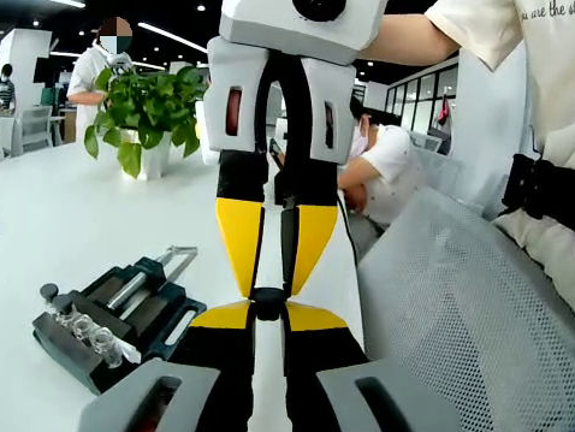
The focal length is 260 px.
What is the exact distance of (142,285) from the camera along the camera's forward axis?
22.6 centimetres

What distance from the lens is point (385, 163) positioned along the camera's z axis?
0.788 meters

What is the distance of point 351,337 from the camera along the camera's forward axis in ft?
0.270

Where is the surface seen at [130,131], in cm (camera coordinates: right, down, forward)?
(-36.9, -19.5, 49.6)

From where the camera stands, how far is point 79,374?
0.115 m

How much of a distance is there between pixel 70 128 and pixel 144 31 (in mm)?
2746

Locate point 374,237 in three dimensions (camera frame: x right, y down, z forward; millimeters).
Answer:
(348, 90, 978)

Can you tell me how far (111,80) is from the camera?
1.510ft

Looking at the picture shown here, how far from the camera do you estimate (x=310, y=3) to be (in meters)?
0.077

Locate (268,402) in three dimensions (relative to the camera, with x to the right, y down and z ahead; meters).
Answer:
(-0.011, 0.158, 0.173)

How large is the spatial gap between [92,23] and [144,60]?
163.0cm

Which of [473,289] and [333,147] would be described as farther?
[473,289]

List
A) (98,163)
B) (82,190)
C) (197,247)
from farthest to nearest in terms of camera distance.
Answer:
(98,163) > (82,190) > (197,247)

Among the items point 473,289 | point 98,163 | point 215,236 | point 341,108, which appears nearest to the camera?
point 341,108

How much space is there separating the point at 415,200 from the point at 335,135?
0.267 m

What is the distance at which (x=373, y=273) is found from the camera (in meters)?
0.350

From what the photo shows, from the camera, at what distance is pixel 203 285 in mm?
295

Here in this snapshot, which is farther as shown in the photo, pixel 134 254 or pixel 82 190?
pixel 82 190

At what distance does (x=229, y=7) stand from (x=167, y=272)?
0.986 ft

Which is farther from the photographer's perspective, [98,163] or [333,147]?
[98,163]

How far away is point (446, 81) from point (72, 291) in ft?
15.141

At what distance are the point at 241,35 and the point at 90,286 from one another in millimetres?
295

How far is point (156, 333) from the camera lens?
0.200m
